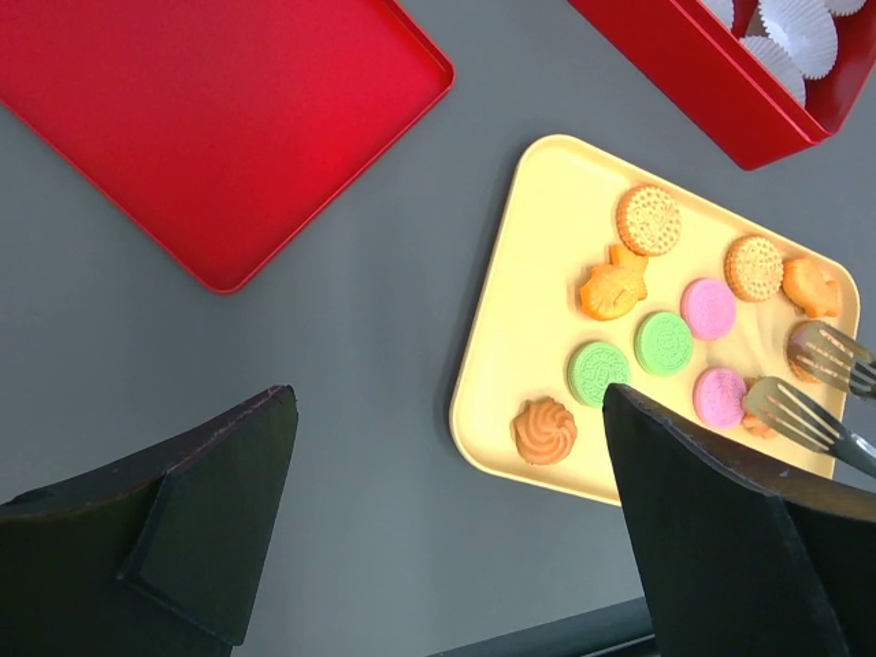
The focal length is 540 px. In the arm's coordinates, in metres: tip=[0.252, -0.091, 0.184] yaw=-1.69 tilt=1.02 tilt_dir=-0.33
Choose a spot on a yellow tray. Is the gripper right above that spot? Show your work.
Yellow tray: pixel (534, 274)
Where the gripper would land: (359, 394)
Gap right in the image: about 0.111 m
Gap up in the image: about 0.076 m
Image right, in the arm's axes = (cos(yaw), sin(yaw)) = (cos(-1.69), sin(-1.69)) = (-0.119, -0.993)
Image up, in the arm's axes = (-sin(yaw), cos(yaw)) = (0.993, -0.119)
Move = gap right * image right + gap up * image up = 0.111 * (-0.119, -0.993) + 0.076 * (0.993, -0.119) = (0.062, -0.119) m
Goal = tip + move = (0.252, -0.091) + (0.062, -0.119) = (0.314, -0.210) m
Distance to move = sqrt(0.062^2 + (-0.119)^2) = 0.134 m
Lined up (within 0.02 m)? 0.134 >= 0.02, so no
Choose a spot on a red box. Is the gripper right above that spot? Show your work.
Red box: pixel (686, 70)
Where the gripper would land: (359, 394)
Gap right in the image: about 0.212 m
Gap up in the image: about 0.216 m
Image right, in the arm's axes = (cos(yaw), sin(yaw)) = (cos(-1.69), sin(-1.69)) = (-0.119, -0.993)
Image up, in the arm's axes = (-sin(yaw), cos(yaw)) = (0.993, -0.119)
Move = gap right * image right + gap up * image up = 0.212 * (-0.119, -0.993) + 0.216 * (0.993, -0.119) = (0.189, -0.236) m
Goal = tip + move = (0.252, -0.091) + (0.189, -0.236) = (0.441, -0.327) m
Distance to move = sqrt(0.189^2 + (-0.236)^2) = 0.302 m
Lined up (within 0.02 m)? 0.302 >= 0.02, so no
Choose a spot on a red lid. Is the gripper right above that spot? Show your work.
Red lid: pixel (219, 122)
Where the gripper would land: (359, 394)
Gap right in the image: about -0.081 m
Gap up in the image: about 0.150 m
Image right, in the arm's axes = (cos(yaw), sin(yaw)) = (cos(-1.69), sin(-1.69)) = (-0.119, -0.993)
Image up, in the arm's axes = (-sin(yaw), cos(yaw)) = (0.993, -0.119)
Move = gap right * image right + gap up * image up = -0.081 * (-0.119, -0.993) + 0.150 * (0.993, -0.119) = (0.159, 0.063) m
Goal = tip + move = (0.252, -0.091) + (0.159, 0.063) = (0.411, -0.028) m
Distance to move = sqrt(0.159^2 + 0.063^2) = 0.171 m
Lined up (within 0.02 m)? 0.171 >= 0.02, so no
